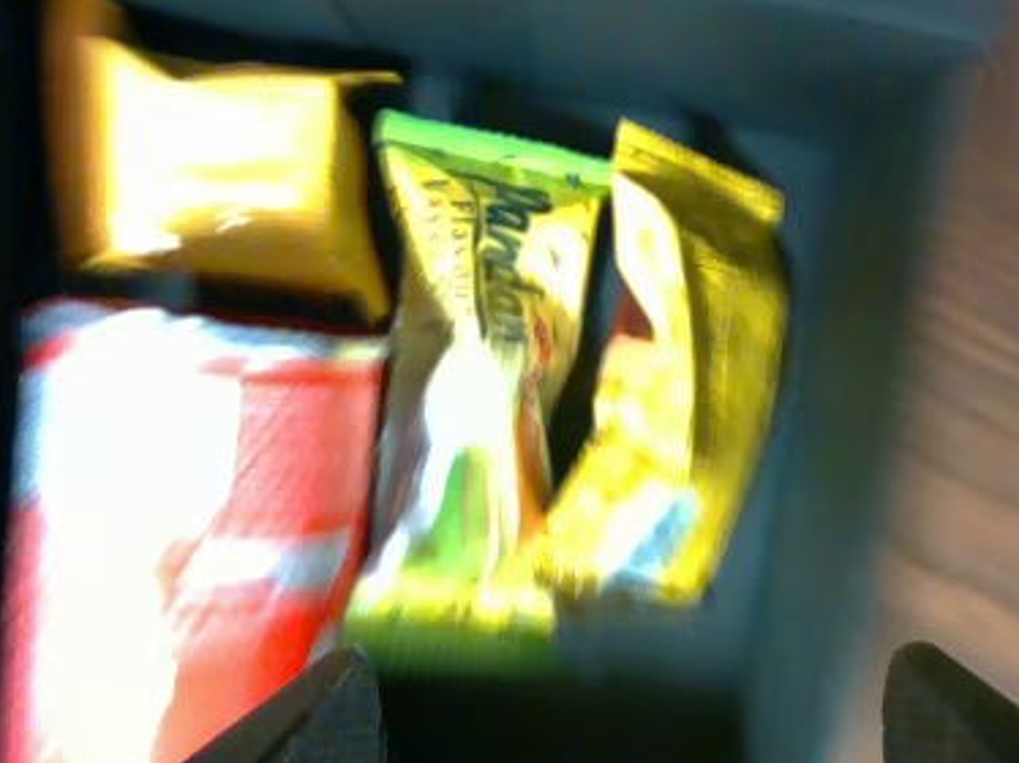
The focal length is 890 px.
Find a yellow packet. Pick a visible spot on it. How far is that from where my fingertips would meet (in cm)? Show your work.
Where the fingertips would meet: at (619, 713), depth ~ 9.5 cm
Yellow packet: at (208, 151), depth ~ 18.8 cm
Ahead = object depth - fingertip depth = 18.8 - 9.5 = 9.3 cm
Right of the fingertips ~ -8.8 cm
Down from the fingertips ~ -8.5 cm
Distance = sqrt(ahead**2 + right**2 + down**2) = sqrt(9.3**2 + (-8.8)**2 + (-8.5)**2) = 15.4 cm
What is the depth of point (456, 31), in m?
0.181
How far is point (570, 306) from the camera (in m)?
0.198
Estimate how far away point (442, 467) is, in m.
0.190
